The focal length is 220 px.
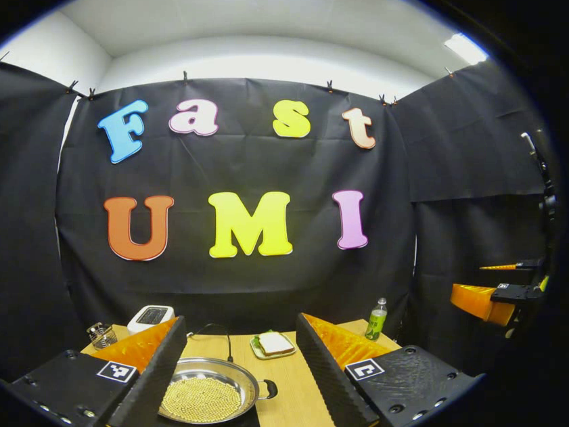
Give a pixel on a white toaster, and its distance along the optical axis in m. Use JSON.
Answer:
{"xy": [150, 316], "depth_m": 0.521}

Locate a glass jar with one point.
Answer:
(102,334)

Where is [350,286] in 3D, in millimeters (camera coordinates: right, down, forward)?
(326, 380, 938)

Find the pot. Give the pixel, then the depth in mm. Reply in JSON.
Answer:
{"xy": [209, 388], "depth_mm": 337}

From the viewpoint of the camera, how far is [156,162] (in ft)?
2.468

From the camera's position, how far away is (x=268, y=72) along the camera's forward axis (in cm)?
95.6

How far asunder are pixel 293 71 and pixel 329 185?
2.606 feet

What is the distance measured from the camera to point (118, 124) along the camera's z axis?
2.276ft

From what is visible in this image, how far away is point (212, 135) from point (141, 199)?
431 mm

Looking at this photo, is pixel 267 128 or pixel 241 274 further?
pixel 267 128

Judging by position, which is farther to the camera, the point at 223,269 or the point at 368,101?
the point at 368,101

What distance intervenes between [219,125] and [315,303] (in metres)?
0.987

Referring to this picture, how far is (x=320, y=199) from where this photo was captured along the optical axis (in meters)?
0.945

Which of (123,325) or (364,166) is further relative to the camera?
(364,166)

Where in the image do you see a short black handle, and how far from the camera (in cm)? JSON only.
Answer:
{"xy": [270, 388], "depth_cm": 39.2}

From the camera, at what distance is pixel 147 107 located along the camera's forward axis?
0.745 metres

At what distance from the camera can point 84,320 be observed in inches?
21.45

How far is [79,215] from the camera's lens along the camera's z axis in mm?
600

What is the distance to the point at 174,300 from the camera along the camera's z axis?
2.327 feet

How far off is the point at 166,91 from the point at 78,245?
91.1cm

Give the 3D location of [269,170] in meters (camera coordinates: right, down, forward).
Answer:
(-0.059, -0.205, 0.900)

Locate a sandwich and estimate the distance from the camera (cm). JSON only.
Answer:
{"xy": [273, 344], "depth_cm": 60.0}

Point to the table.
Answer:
[297,412]
